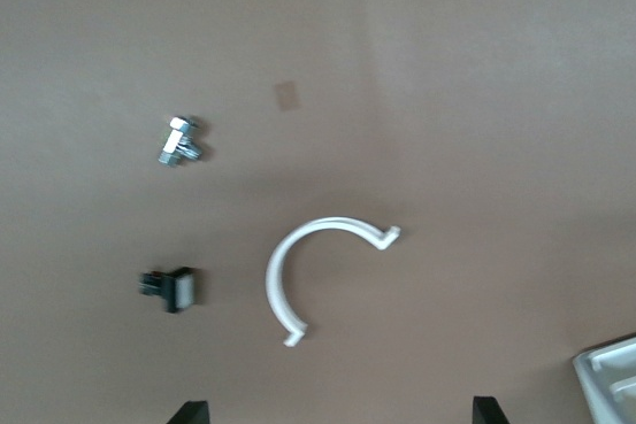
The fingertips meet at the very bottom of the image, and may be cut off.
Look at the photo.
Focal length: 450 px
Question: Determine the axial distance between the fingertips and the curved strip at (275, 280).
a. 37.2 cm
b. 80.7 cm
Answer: a.

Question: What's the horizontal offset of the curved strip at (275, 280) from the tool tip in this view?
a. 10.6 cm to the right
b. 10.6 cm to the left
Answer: b.

